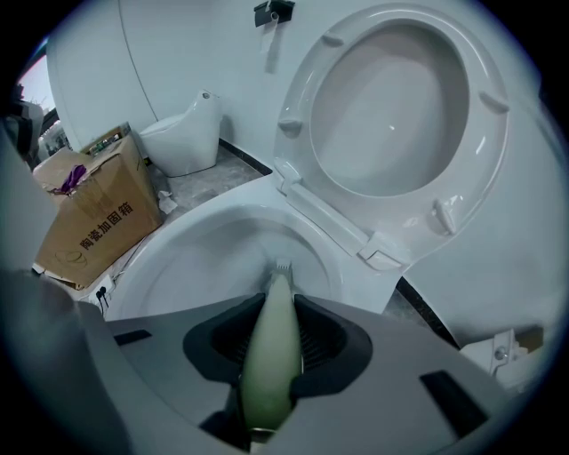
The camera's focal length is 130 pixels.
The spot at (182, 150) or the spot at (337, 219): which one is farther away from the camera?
spot at (182, 150)
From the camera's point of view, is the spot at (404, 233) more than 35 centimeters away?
no
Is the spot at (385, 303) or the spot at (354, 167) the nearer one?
spot at (385, 303)
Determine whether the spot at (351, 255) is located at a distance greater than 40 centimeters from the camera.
no
